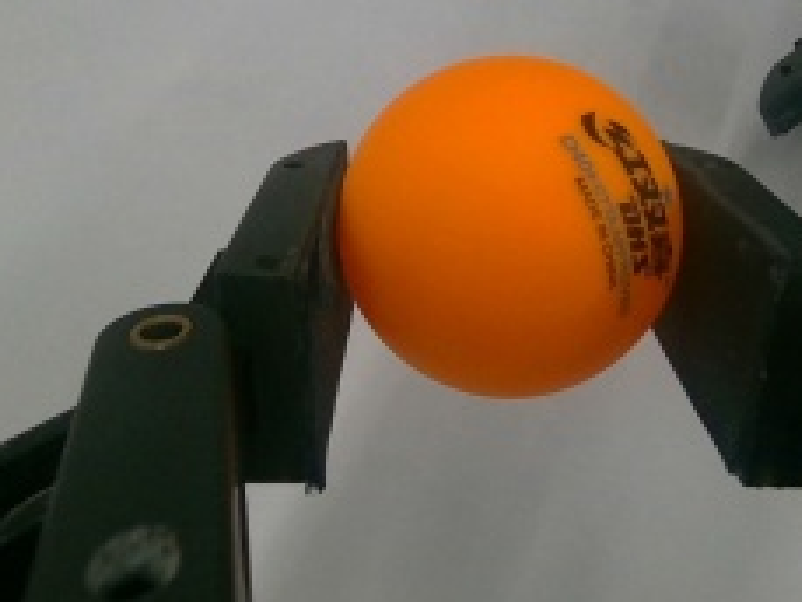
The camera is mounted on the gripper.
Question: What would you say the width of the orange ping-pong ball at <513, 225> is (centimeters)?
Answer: 4.0 centimeters

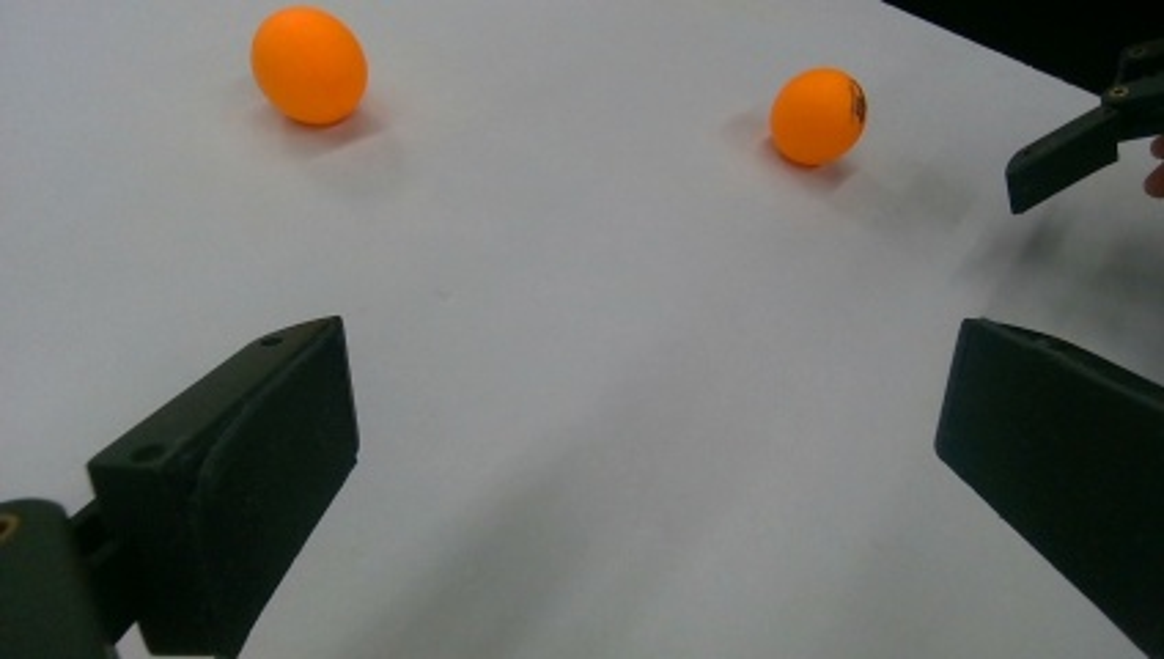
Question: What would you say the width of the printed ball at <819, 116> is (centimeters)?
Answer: 3.9 centimeters

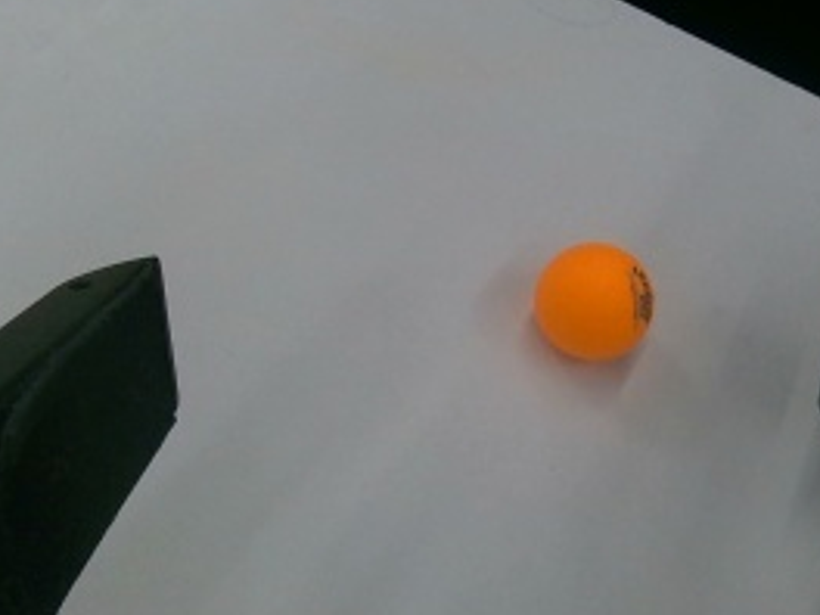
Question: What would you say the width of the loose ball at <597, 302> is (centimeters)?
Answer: 3.8 centimeters

